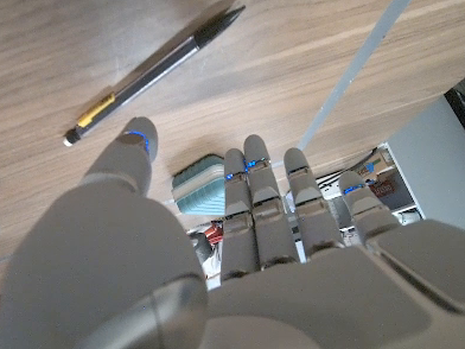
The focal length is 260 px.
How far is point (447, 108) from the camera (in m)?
1.443
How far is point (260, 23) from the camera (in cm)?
16.1
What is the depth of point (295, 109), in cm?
27.6
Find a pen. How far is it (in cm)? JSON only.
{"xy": [211, 29], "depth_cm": 14.8}
